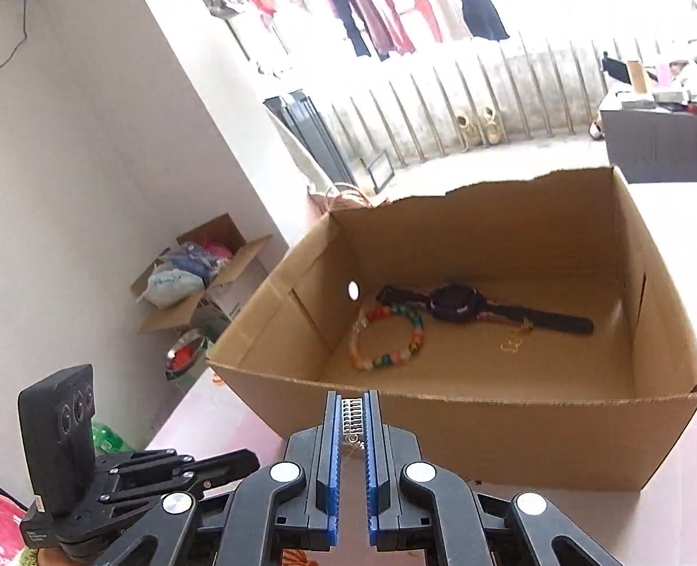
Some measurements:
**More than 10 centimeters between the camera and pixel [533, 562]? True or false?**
False.

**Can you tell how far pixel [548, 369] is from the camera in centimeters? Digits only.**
24.0

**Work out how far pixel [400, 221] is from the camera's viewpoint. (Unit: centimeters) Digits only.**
34.7

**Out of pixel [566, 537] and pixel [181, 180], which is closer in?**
pixel [566, 537]

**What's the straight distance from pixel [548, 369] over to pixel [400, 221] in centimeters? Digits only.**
19.7

